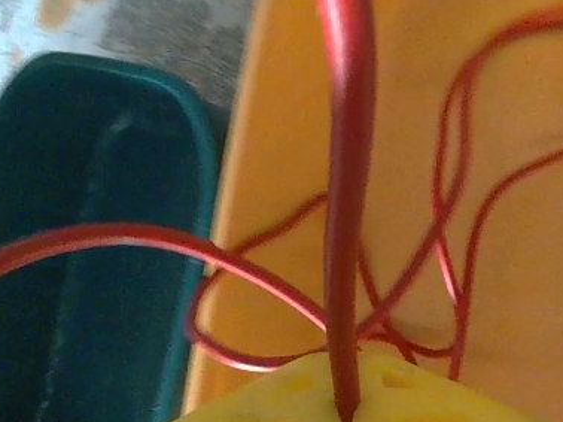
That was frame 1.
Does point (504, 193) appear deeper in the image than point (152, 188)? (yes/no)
no
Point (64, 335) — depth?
34.7cm
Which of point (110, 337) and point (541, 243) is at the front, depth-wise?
point (541, 243)
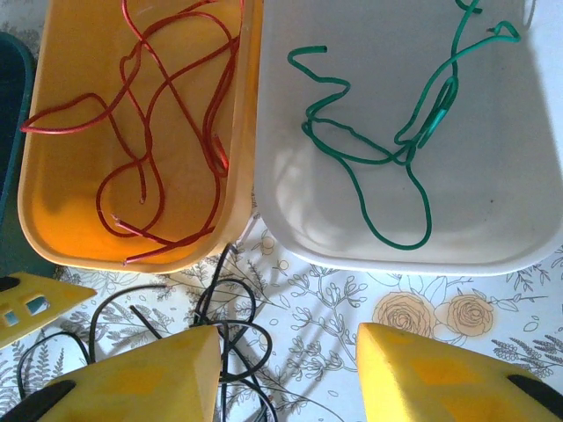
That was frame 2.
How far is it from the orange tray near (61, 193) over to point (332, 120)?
21.4cm
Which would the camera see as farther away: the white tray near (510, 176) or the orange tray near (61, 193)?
the orange tray
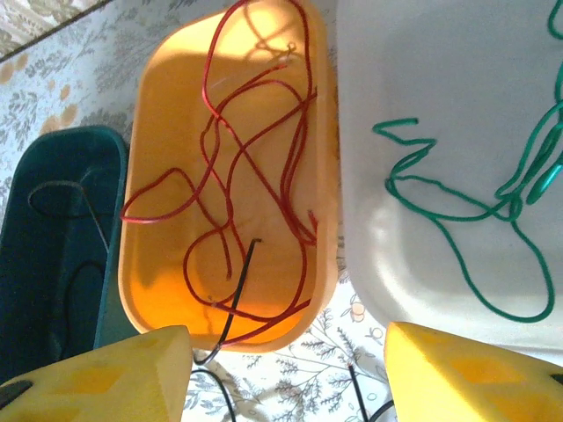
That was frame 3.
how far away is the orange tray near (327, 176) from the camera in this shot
19.8cm
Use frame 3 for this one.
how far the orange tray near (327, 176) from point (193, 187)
15.9cm
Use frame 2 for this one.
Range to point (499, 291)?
21.5cm
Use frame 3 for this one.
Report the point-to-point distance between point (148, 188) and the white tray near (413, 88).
21.9cm
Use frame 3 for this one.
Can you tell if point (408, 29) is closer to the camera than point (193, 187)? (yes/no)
yes
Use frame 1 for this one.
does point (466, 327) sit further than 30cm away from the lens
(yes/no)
no
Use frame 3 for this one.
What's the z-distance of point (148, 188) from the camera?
27.8cm
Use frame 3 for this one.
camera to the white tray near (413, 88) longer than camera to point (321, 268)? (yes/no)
yes
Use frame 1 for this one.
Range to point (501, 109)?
20.4cm
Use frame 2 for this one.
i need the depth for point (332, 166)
24.8cm
